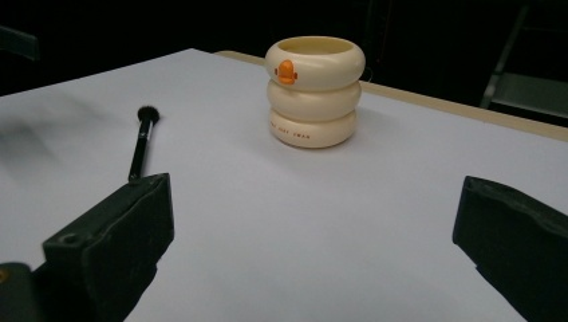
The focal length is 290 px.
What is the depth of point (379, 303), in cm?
17.6
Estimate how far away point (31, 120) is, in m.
0.397
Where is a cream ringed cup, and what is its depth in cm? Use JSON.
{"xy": [314, 86], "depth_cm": 27.3}
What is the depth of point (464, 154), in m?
0.301
